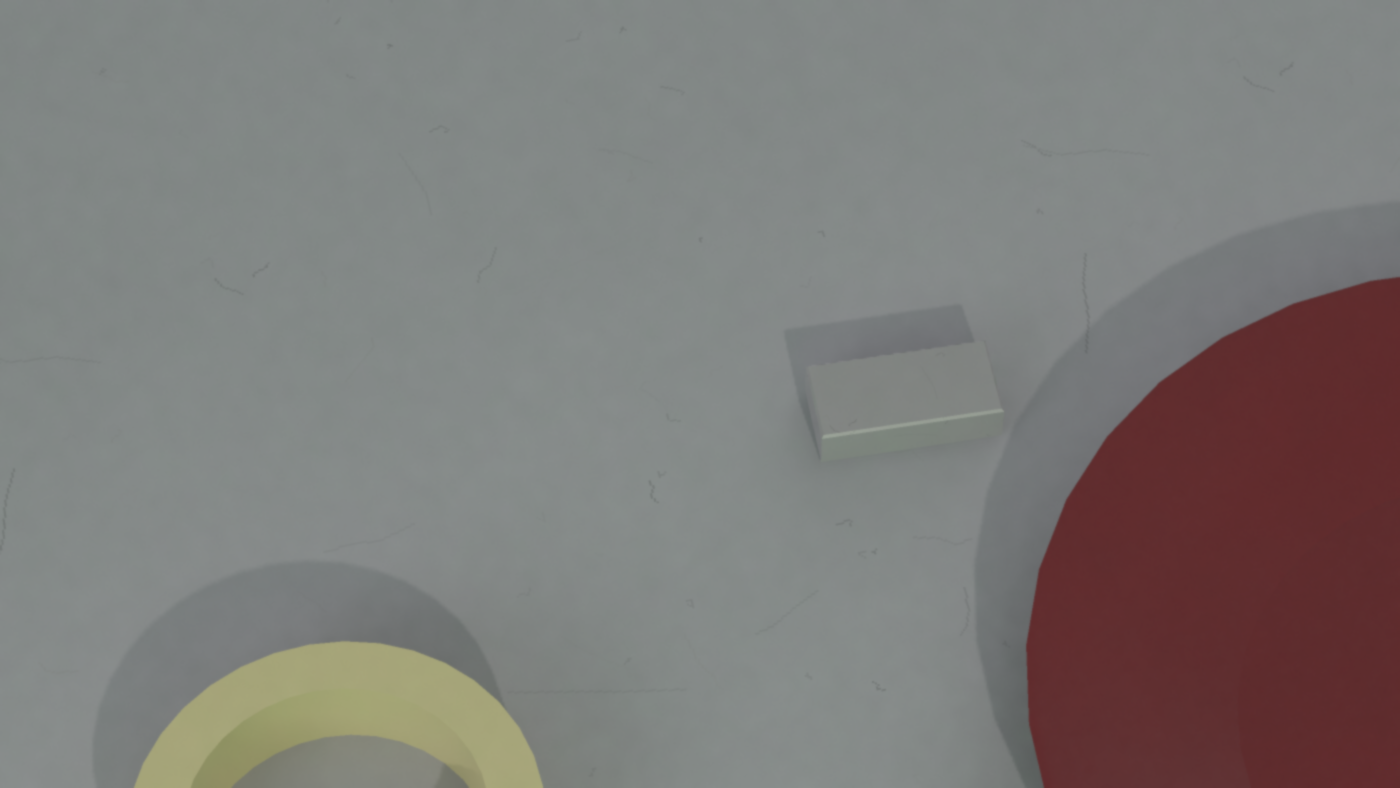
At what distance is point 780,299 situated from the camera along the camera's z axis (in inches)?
39.56

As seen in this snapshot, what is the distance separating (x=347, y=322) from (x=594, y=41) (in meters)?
0.121

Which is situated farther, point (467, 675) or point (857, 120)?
point (857, 120)

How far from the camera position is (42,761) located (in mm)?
926

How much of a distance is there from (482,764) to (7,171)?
25.3 cm

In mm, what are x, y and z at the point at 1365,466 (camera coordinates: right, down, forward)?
(177, 19, 963)

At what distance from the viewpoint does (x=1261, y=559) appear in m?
0.948

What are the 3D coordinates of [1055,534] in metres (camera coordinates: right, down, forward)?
(0.092, 0.036, 0.932)

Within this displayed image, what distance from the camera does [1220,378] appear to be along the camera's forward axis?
962 millimetres

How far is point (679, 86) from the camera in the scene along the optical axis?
3.439ft

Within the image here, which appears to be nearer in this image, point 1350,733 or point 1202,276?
point 1350,733

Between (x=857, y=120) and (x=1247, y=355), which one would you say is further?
(x=857, y=120)

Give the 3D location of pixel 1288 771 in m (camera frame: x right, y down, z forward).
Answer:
(0.149, 0.096, 0.915)

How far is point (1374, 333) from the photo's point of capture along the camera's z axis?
97.2cm

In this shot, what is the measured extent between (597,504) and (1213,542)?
16.3 cm

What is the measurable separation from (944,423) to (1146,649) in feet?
0.284

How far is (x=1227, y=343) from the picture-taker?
3.166 ft

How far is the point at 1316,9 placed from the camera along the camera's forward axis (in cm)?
106.1

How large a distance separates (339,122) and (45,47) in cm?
9.3

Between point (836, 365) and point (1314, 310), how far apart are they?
12.9 centimetres

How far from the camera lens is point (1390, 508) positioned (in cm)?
95.9
